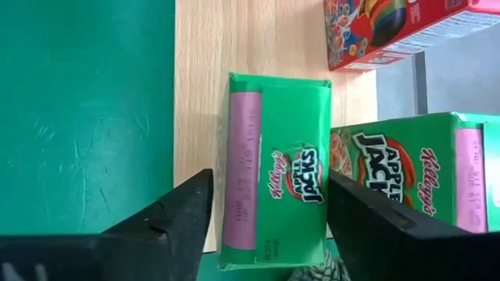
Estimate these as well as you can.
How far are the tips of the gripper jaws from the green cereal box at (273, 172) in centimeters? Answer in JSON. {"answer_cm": 2.6}
